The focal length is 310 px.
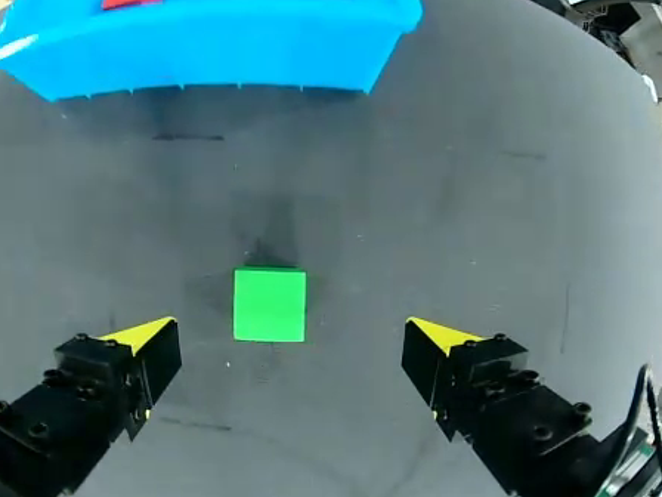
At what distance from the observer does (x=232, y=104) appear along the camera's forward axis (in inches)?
5.80

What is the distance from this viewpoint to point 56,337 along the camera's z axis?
12.8 centimetres

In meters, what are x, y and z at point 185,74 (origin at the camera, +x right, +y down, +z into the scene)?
(-0.075, -0.090, 0.132)

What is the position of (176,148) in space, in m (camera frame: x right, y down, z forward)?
(-0.080, -0.051, 0.143)

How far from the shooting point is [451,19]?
16.9cm

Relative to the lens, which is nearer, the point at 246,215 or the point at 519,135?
the point at 246,215

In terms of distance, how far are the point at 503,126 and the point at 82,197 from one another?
0.261m

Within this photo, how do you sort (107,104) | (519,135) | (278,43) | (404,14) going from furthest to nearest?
(519,135)
(107,104)
(278,43)
(404,14)

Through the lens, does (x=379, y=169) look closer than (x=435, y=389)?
No

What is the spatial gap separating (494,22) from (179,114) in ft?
0.795

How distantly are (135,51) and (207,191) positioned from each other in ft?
0.265

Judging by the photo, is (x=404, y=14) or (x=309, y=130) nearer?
(x=404, y=14)

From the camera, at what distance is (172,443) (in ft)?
0.452

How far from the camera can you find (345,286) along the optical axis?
15.3 centimetres

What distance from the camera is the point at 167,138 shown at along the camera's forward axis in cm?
14.2

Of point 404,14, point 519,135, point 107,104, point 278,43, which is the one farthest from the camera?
point 519,135

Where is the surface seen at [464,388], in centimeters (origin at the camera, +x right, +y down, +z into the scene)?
(3.6, 3.8, 7.3)

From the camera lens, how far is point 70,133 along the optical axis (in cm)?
13.1

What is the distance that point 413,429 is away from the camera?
15.6 centimetres

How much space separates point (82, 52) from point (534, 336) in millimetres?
304

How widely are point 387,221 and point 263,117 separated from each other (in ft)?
0.274

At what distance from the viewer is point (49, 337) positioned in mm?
127

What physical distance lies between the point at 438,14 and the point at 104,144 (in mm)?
238
